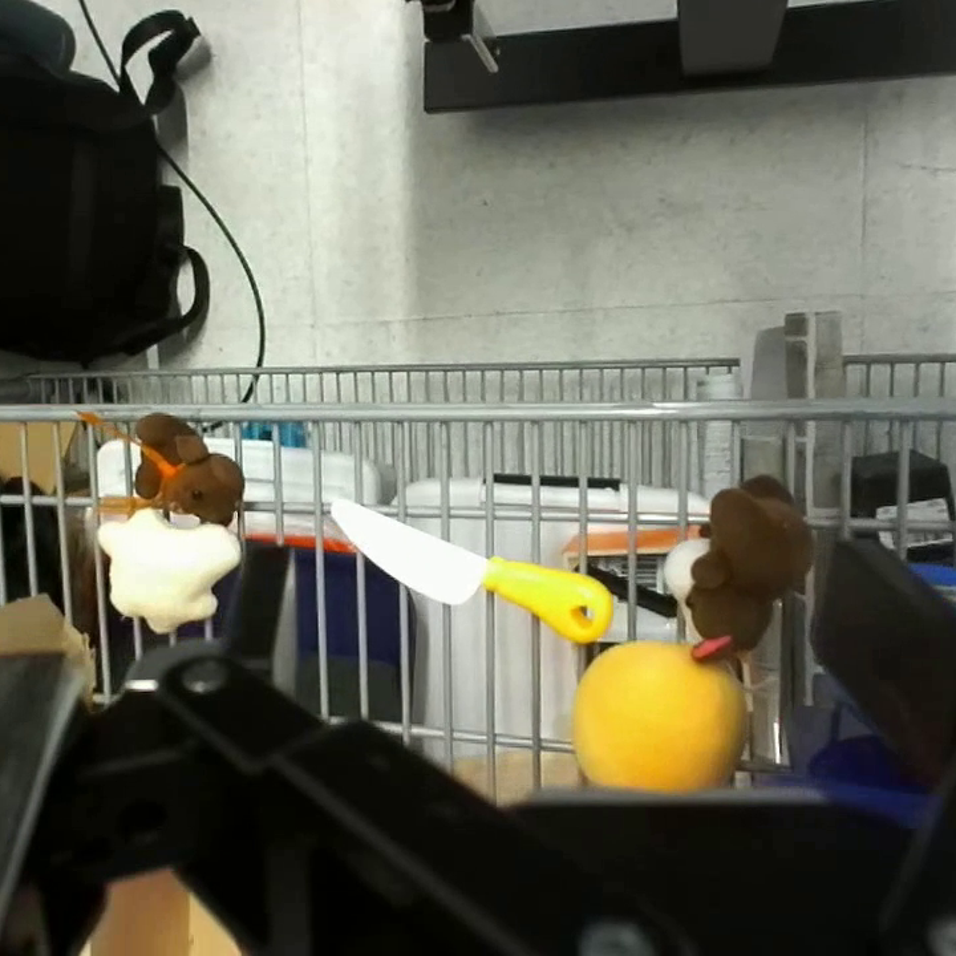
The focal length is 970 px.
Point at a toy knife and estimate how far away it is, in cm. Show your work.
Pixel: (434, 566)
Opposite edges: (348, 537), (609, 619)
Size in the image = sqrt((609 - 348)^2 + (619 - 537)^2) = 274 px
Physical size ≈ 12.0 cm
Distance from the camera = focal length * physical size / size in the image = 970 * 12.0 / 274 = 42.5 cm
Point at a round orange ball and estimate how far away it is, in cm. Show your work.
Pixel: (659, 701)
Opposite edges: (574, 708), (745, 724)
Size in the image = sqrt((745 - 574)^2 + (724 - 708)^2) = 172 px
Physical size ≈ 6.3 cm
Distance from the camera = focal length * physical size / size in the image = 970 * 6.3 / 172 = 35.5 cm
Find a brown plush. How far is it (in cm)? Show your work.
Pixel: (753, 566)
Opposite edges: (708, 553), (801, 581)
Size in the image = sqrt((801 - 708)^2 + (581 - 553)^2) = 97 px
Physical size ≈ 3.4 cm
Distance from the camera = focal length * physical size / size in the image = 970 * 3.4 / 97 = 34.0 cm
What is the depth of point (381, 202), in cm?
115.2
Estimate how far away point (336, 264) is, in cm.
117.6
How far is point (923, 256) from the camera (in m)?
0.999
